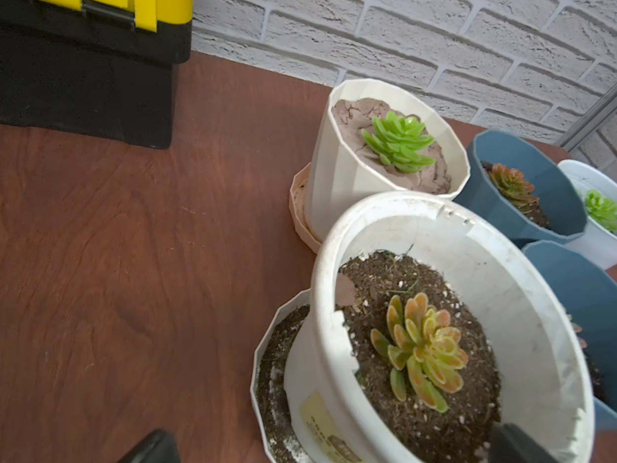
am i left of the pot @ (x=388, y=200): yes
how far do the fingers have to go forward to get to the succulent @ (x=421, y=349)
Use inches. roughly 3.3 inches
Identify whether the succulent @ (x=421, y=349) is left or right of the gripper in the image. right
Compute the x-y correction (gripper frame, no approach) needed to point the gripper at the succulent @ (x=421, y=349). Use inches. right: 1.9 inches, down: 1.8 inches
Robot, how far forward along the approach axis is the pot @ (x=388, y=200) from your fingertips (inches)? roughly 5.3 inches
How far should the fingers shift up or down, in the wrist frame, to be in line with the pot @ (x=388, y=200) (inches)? up: 0.8 inches
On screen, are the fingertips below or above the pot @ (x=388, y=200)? below
